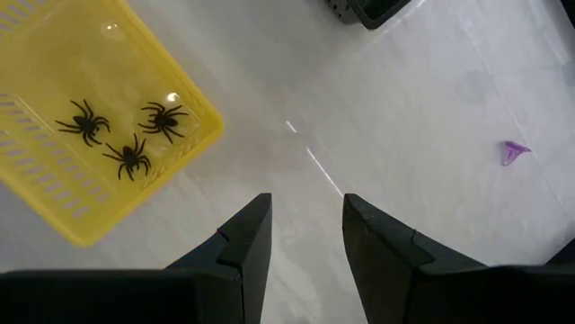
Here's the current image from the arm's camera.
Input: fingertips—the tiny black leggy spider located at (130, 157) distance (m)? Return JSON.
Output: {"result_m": 0.165}
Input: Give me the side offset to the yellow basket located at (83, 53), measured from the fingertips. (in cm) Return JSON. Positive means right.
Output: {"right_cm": -15.3}
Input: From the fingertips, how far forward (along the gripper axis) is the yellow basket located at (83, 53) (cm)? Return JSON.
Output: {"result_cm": 12.1}
